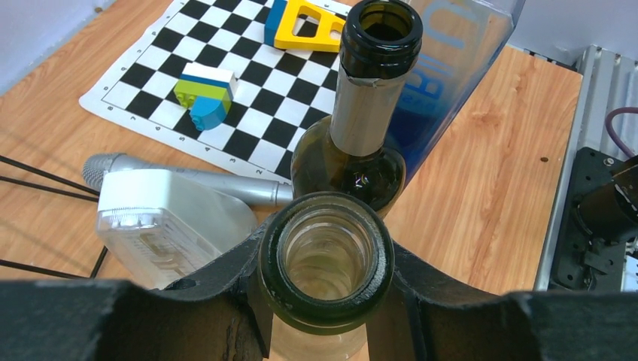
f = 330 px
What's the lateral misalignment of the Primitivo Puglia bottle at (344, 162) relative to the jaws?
right: 1.1 centimeters
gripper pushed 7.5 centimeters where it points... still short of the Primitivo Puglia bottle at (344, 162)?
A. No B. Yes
A
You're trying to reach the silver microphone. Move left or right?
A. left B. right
A
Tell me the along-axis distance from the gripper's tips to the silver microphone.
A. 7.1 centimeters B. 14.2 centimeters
B
